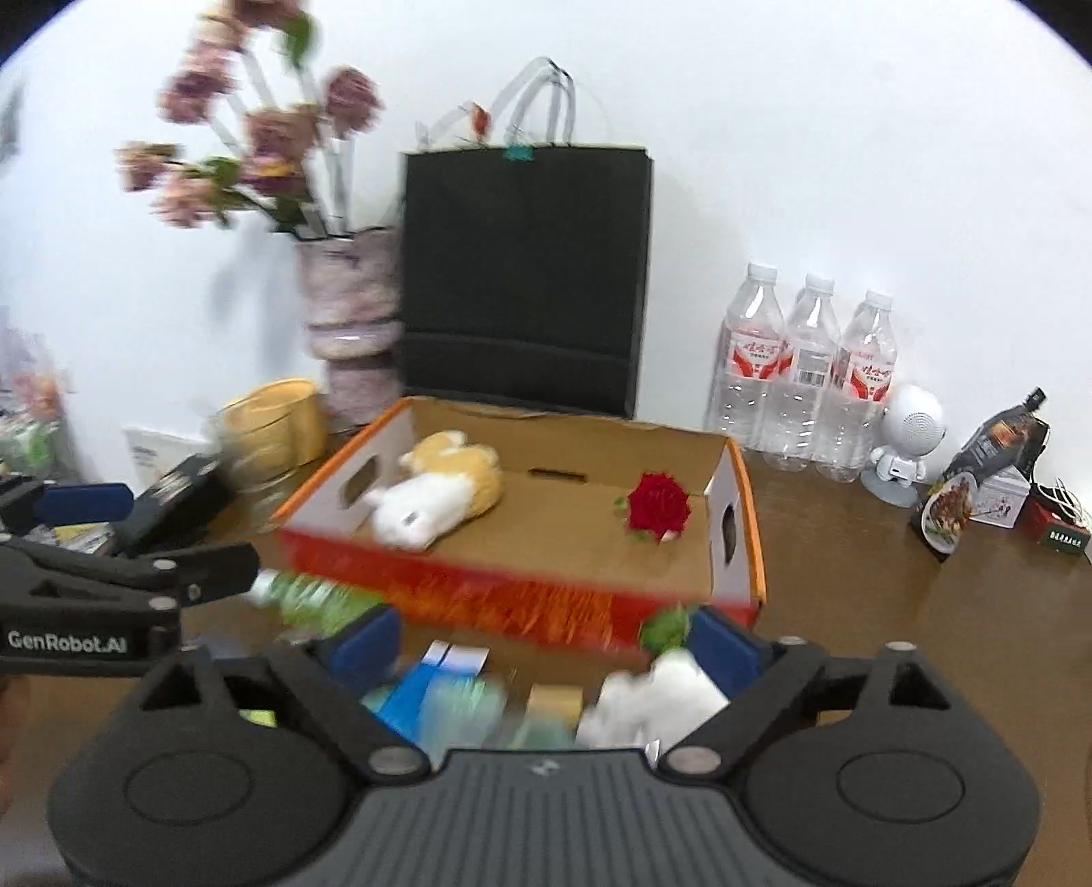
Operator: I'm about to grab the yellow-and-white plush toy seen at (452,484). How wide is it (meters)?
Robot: 0.123 m.
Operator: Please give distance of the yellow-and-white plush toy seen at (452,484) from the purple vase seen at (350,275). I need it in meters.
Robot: 0.287 m.
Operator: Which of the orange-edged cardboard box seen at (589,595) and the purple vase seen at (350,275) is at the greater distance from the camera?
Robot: The purple vase.
